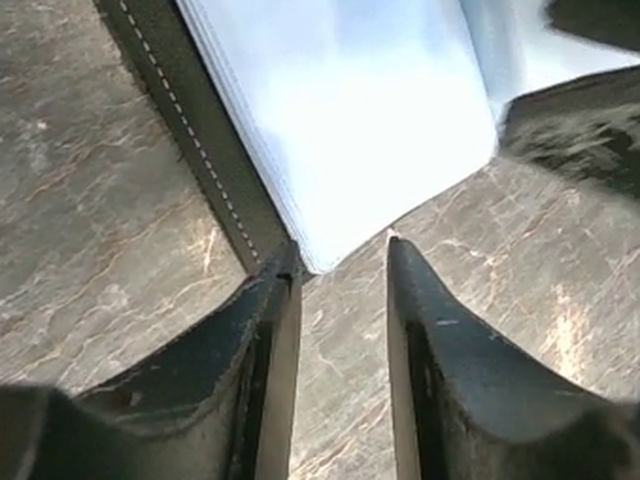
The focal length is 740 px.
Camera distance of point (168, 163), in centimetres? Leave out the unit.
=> 16.1
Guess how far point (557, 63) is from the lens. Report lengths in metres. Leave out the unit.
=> 0.194
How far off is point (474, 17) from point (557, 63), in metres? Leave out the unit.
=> 0.032
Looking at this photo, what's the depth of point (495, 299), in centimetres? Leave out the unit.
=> 23.2
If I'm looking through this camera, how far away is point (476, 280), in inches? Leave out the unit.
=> 8.8
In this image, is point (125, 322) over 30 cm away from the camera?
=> Nope
